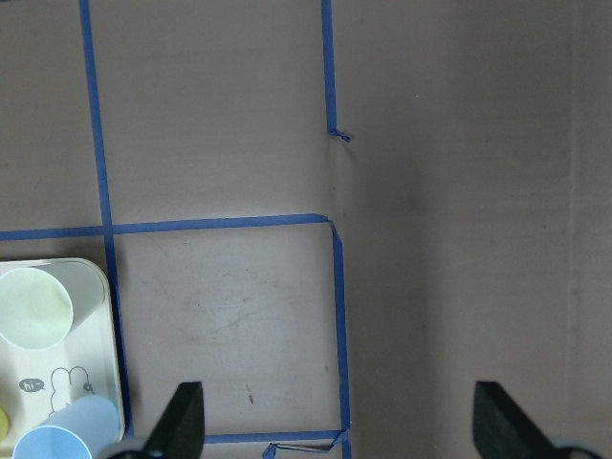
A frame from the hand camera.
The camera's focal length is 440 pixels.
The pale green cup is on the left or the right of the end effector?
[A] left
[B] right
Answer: A
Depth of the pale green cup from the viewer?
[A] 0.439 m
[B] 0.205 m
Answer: A
